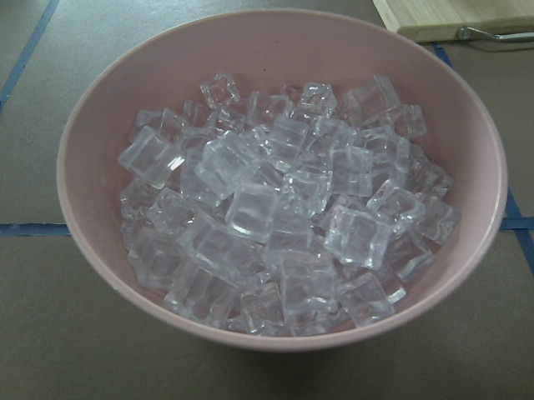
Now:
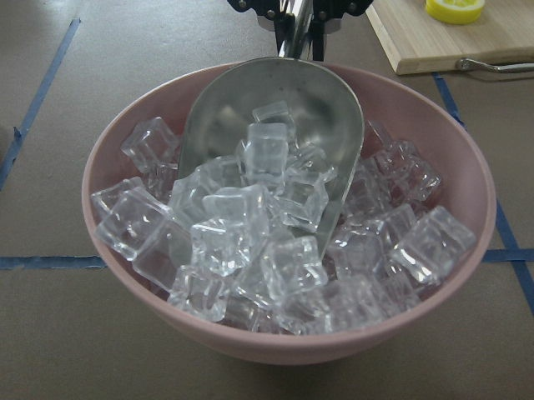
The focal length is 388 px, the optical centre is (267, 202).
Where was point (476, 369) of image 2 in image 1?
[478, 338]
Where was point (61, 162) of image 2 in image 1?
[42, 128]
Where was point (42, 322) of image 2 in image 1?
[18, 290]
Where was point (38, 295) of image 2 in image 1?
[15, 263]
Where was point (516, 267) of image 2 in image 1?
[518, 236]
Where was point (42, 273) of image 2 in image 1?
[20, 241]
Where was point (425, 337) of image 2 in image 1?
hidden
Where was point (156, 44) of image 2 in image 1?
[145, 12]
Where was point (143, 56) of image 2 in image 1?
[130, 23]
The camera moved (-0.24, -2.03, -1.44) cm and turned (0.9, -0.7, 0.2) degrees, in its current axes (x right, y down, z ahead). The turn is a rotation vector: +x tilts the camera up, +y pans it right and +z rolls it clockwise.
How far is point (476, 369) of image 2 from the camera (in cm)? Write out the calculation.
Same point in image 1: (478, 338)
Lens distortion: small
Corrected for the turn = (478, 338) rotated by (-0.9, 0.7, -0.2) degrees = (486, 345)
Parallax in y = 345 - 369 = -24 px
Pixels from centre = 345 - 202 = 143 px
Depth = (focal length × move down - pixels from centre × move ahead) / parallax = (388 × (-2.03) - 143 × (-1.44)) / (-24) = (-787.64 - (-205.92)) / (-24) = -581.72 / (-24) = 24.2 cm
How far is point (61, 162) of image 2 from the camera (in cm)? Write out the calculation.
Same point in image 1: (42, 128)
Lens distortion: small
Corrected for the turn = (42, 128) rotated by (-0.9, 0.7, -0.2) degrees = (49, 136)
Parallax in y = 136 - 162 = -26 px
Pixels from centre = 136 - 202 = -66 px
Depth = (focal length × move down - pixels from centre × move ahead) / parallax = (388 × (-2.03) - (-66) × (-1.44)) / (-26) = (-787.64 - 95.04) / (-26) = -882.68 / (-26) = 33.9 cm
